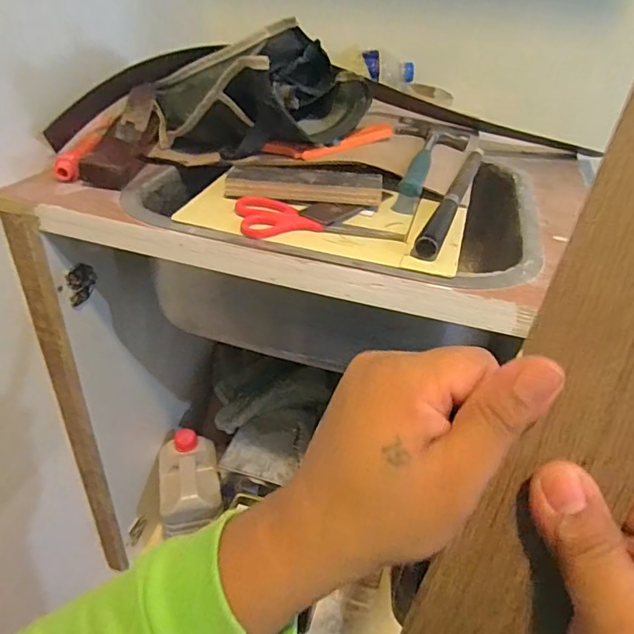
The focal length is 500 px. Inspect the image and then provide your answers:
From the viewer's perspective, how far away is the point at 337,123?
66.2cm

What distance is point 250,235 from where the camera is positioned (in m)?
0.514

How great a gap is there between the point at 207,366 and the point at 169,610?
0.943 meters

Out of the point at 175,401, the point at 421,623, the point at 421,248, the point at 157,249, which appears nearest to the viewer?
the point at 421,623

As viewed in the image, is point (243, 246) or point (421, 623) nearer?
point (421, 623)

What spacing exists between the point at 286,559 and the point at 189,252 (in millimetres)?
390

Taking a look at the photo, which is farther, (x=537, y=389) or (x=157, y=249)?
(x=157, y=249)

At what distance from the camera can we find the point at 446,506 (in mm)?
186

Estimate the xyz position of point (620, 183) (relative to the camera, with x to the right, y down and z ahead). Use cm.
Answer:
(11.9, -5.3, 19.7)

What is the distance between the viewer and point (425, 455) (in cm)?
18.5

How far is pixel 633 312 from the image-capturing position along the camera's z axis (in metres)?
0.190

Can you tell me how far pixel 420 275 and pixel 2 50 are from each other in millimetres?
506

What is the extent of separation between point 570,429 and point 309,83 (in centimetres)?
62.5

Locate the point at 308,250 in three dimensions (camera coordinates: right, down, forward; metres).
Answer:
(-0.008, -0.066, 0.494)

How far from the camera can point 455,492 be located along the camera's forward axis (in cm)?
18.5

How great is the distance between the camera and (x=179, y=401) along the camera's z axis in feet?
3.473

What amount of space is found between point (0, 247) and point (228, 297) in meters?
0.282

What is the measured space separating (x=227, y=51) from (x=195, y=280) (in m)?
0.293

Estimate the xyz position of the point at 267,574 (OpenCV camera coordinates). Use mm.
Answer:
(-20, 104, 201)

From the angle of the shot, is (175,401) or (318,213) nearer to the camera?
(318,213)

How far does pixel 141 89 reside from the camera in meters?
0.663

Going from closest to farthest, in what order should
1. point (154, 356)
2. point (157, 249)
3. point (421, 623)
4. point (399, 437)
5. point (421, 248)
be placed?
1. point (399, 437)
2. point (421, 623)
3. point (421, 248)
4. point (157, 249)
5. point (154, 356)

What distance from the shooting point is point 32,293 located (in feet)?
2.077
